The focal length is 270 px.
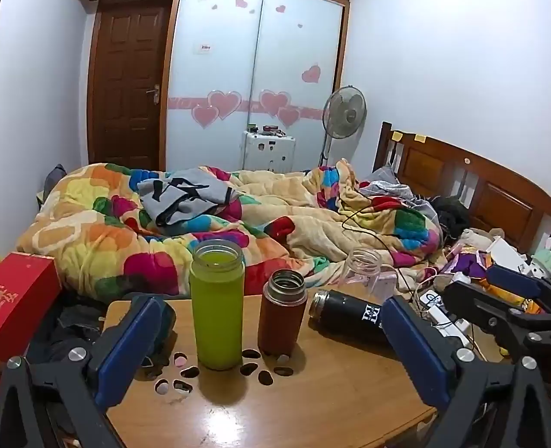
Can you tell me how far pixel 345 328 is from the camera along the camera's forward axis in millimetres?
400

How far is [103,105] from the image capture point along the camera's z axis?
6.954 ft

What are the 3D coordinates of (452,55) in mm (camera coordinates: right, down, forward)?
(1047, -989, 1068)

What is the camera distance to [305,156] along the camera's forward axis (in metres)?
2.479

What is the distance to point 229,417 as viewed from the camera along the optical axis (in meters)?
0.263

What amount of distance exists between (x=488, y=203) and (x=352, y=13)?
2098 mm

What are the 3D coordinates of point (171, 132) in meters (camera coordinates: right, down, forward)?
(-0.874, -0.768, 2.034)

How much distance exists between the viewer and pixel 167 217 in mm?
806

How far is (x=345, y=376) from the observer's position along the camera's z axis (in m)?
0.339

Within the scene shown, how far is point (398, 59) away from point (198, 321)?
6.636ft

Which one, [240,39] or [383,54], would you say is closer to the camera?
[383,54]

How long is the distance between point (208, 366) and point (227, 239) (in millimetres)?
417

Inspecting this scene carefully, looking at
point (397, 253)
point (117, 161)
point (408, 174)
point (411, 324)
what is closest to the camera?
point (411, 324)

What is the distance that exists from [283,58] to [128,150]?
1812 millimetres

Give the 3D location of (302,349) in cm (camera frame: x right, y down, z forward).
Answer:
(4.3, 19.6, 38.3)

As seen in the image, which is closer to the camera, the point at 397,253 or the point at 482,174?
the point at 397,253

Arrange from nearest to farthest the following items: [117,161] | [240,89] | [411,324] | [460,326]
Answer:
[411,324] → [460,326] → [240,89] → [117,161]

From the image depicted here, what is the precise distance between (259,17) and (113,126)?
179.4cm

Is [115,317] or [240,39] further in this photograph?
[240,39]

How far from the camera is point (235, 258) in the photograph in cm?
27.9

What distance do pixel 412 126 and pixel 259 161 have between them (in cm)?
111.6

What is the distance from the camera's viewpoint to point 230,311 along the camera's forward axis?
0.948 ft

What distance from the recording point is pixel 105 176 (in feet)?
3.106
